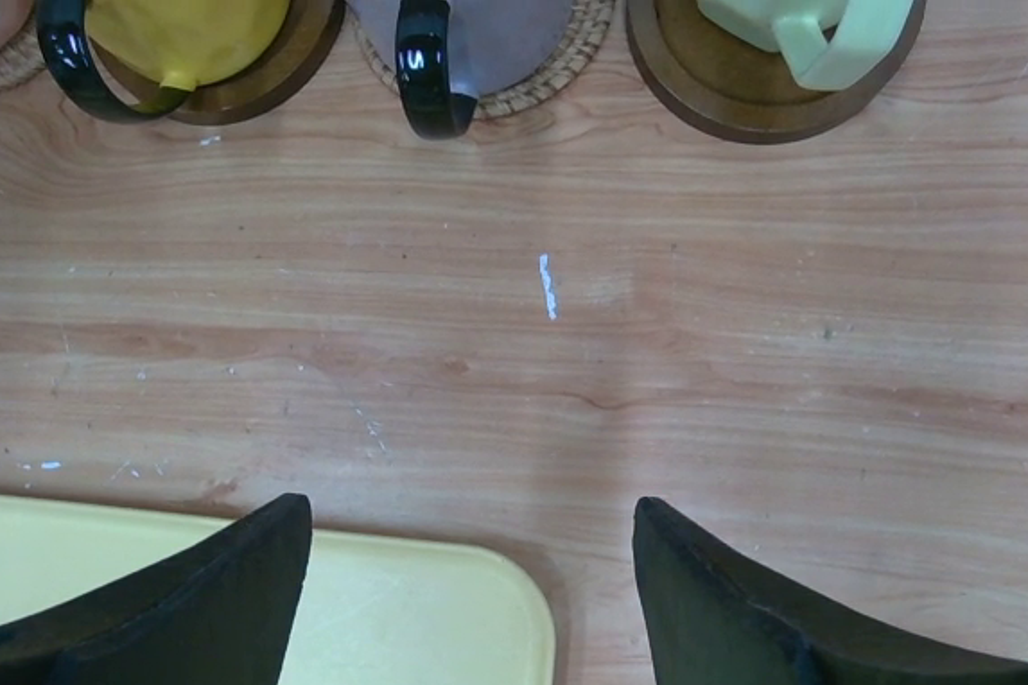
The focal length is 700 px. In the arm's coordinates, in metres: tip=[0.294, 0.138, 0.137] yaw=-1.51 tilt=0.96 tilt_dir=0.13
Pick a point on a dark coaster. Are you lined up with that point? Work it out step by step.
Dark coaster: pixel (725, 86)
Going straight down, the gripper lands at: (512, 502)
Gap right in the picture: about 0.082 m
Gap up in the picture: about 0.157 m
Picture right, in the arm's axes = (cos(yaw), sin(yaw)) = (cos(-1.51), sin(-1.51)) = (0.061, -0.998)
Picture up, in the arm's axes = (-sin(yaw), cos(yaw)) = (0.998, 0.061)
Move = gap right * picture right + gap up * picture up = 0.082 * (0.061, -0.998) + 0.157 * (0.998, 0.061) = (0.162, -0.072) m
New position = tip + move = (0.294, 0.138) + (0.162, -0.072) = (0.456, 0.066) m
Length of the move = sqrt(0.162^2 + (-0.072)^2) = 0.177 m
Lined up (within 0.02 m)? 0.177 >= 0.02, so no
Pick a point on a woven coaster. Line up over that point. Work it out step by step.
Woven coaster: pixel (589, 24)
Going straight down, the gripper lands at: (512, 502)
Gap right in the picture: about 0.031 m
Gap up in the picture: about 0.188 m
Picture right, in the arm's axes = (cos(yaw), sin(yaw)) = (cos(-1.51), sin(-1.51)) = (0.061, -0.998)
Picture up, in the arm's axes = (-sin(yaw), cos(yaw)) = (0.998, 0.061)
Move = gap right * picture right + gap up * picture up = 0.031 * (0.061, -0.998) + 0.188 * (0.998, 0.061) = (0.190, -0.019) m
New position = tip + move = (0.294, 0.138) + (0.190, -0.019) = (0.484, 0.119) m
Length of the move = sqrt(0.190^2 + (-0.019)^2) = 0.191 m
Lined up before moving (within 0.02 m)? 0.191 >= 0.02, so no
